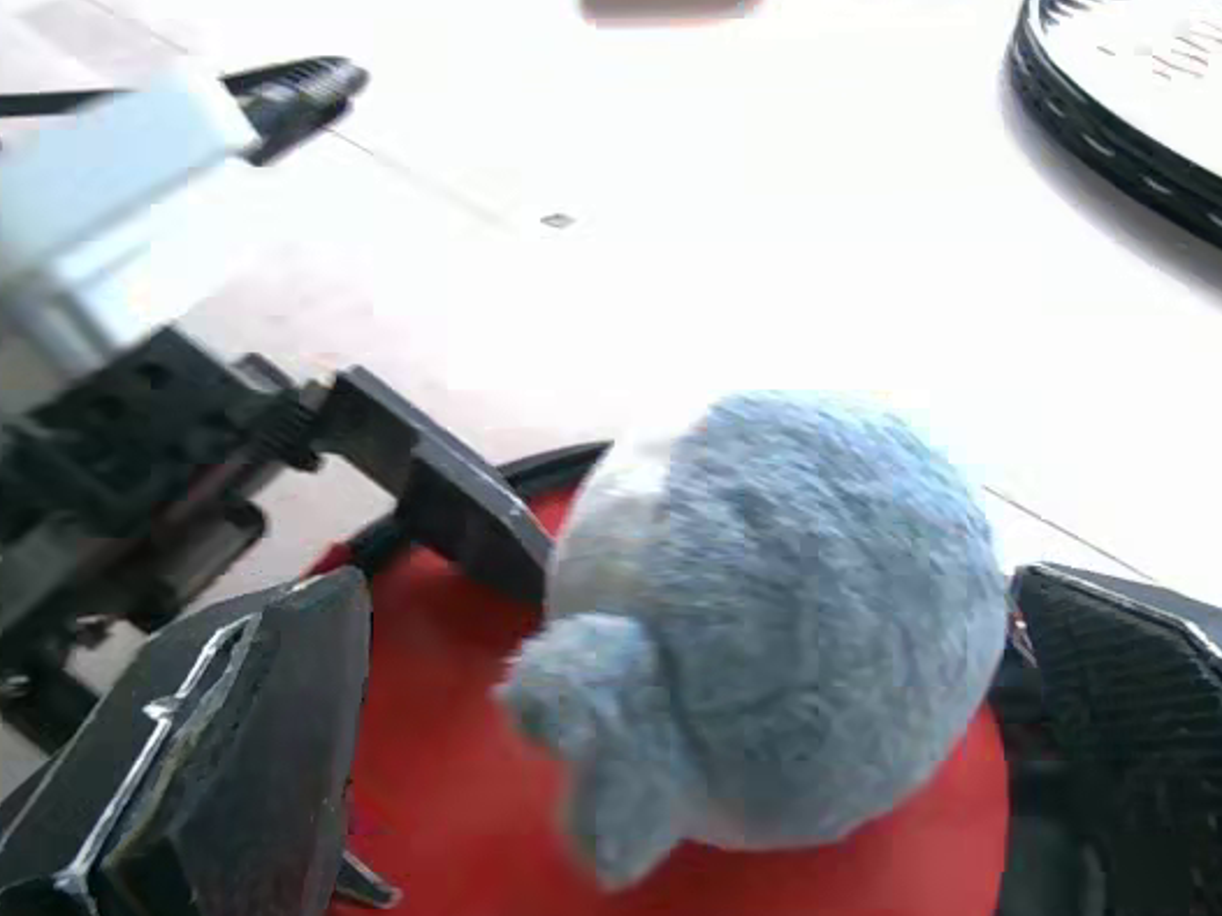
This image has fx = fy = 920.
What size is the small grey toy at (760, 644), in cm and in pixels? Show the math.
True size ≈ 6.1 cm
Opposite edges: (657, 437), (853, 829)
Size in pixels = √((853 - 657)² + (829 - 437)²) = 438 px
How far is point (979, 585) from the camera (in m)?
0.12
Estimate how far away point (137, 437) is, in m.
0.14
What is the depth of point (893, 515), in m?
0.12
